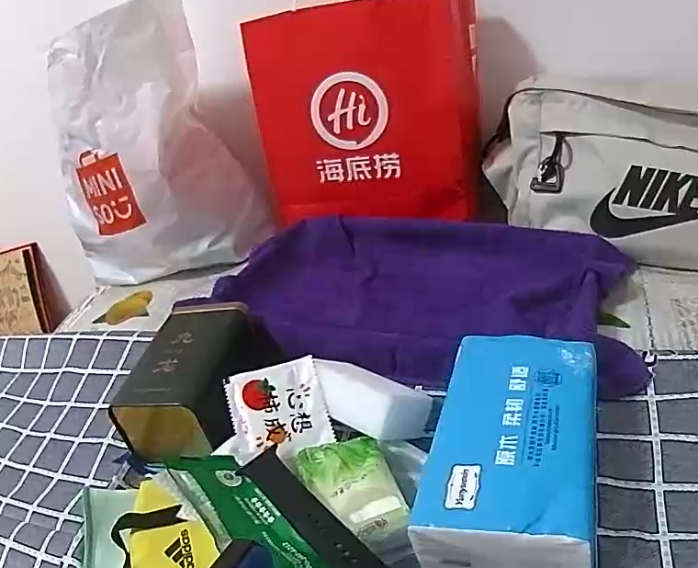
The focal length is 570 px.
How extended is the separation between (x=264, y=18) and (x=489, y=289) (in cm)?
37.5

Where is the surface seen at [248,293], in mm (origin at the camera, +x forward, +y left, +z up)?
(555, 100, -7)

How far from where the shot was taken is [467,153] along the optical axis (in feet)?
1.915

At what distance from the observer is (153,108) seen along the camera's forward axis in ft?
1.842

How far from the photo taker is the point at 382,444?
1.137 feet

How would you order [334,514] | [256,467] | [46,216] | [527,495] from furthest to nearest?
[46,216] → [256,467] → [334,514] → [527,495]

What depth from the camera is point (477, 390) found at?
317mm

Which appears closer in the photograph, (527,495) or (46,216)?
(527,495)

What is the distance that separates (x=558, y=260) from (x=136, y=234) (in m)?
0.462

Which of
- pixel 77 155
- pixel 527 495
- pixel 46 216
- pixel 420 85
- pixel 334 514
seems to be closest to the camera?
pixel 527 495

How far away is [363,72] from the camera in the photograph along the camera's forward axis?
0.552 m

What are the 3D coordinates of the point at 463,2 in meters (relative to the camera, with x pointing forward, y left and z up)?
(0.527, -0.097, 0.294)

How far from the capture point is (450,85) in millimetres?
533

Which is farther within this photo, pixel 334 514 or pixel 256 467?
pixel 256 467

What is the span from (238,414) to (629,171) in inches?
16.03

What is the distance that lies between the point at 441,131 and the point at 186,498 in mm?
421

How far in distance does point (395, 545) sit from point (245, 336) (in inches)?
8.39

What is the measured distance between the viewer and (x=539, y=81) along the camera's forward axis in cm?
53.5

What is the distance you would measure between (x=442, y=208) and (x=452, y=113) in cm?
10.5

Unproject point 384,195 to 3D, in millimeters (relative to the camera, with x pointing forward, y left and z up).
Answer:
(614, -36, 96)

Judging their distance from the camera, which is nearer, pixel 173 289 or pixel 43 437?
pixel 43 437

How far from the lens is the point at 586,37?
0.584 meters

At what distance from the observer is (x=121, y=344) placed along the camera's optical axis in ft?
1.752
